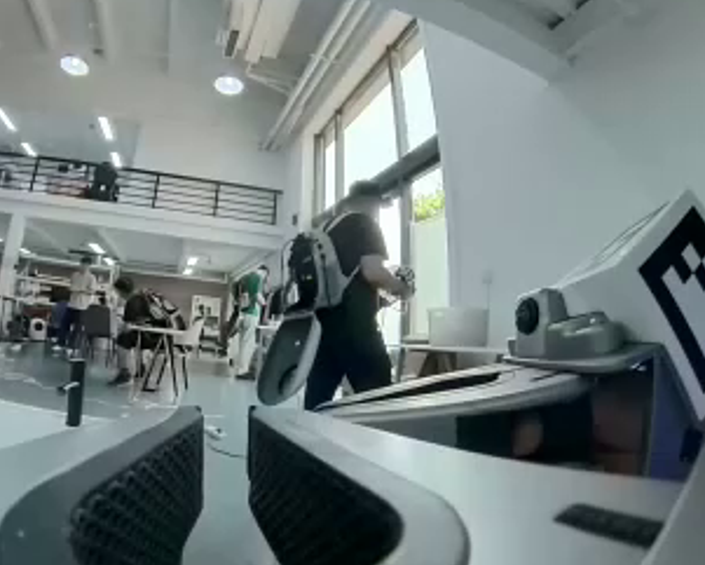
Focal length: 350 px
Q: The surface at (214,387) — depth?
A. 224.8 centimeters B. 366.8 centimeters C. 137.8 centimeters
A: B
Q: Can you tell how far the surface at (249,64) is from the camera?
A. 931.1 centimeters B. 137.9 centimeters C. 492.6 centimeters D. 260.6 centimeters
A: C
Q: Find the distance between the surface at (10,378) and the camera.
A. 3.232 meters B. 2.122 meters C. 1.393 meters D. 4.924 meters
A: B
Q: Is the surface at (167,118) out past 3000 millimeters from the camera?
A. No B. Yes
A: B
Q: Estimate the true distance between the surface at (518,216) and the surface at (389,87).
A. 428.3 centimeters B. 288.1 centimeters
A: B
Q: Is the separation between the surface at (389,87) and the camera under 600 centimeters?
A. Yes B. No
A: A
